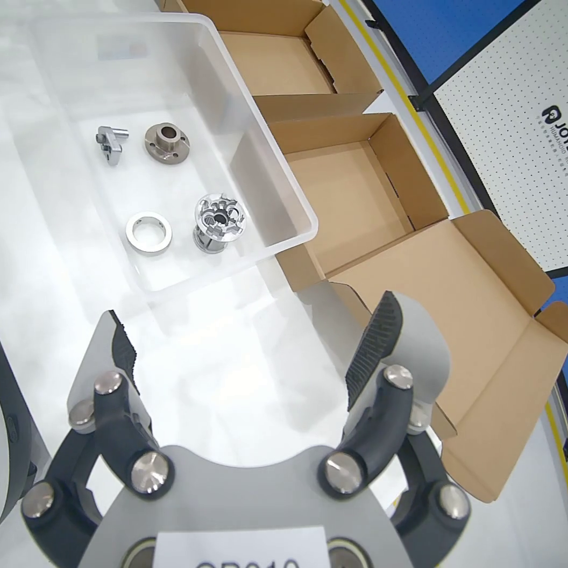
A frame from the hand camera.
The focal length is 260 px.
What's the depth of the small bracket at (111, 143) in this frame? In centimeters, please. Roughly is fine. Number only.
29
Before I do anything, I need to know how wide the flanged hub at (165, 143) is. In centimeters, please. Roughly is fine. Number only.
6
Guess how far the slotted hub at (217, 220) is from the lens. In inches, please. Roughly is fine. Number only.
11
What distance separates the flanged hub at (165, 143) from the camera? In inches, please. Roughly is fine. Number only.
12
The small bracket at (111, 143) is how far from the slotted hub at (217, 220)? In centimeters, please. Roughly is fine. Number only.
16
